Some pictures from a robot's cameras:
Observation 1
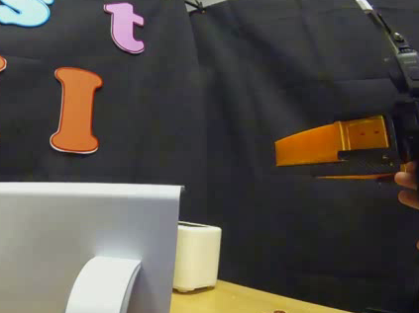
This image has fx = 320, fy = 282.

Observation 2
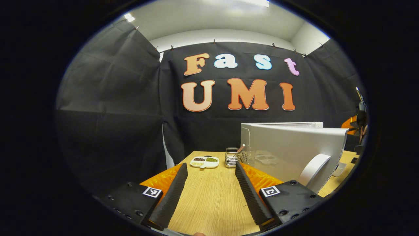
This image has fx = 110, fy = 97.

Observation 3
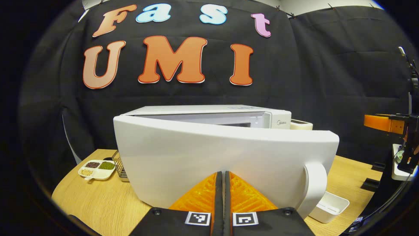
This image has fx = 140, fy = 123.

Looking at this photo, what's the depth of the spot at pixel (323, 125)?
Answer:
~68 cm
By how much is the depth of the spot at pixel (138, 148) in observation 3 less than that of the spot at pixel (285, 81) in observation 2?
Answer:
62 cm
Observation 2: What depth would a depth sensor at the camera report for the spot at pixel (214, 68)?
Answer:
~93 cm
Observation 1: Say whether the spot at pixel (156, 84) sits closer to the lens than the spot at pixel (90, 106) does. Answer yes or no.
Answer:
no
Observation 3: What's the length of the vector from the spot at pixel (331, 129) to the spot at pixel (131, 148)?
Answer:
~107 cm
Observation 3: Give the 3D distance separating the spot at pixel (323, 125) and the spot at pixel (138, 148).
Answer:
~98 cm
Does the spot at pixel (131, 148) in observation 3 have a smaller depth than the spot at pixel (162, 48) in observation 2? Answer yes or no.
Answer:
yes
